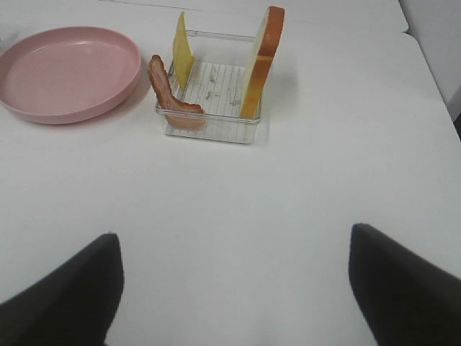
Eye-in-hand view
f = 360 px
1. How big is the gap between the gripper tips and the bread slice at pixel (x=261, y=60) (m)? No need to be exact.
Approximately 0.35 metres.
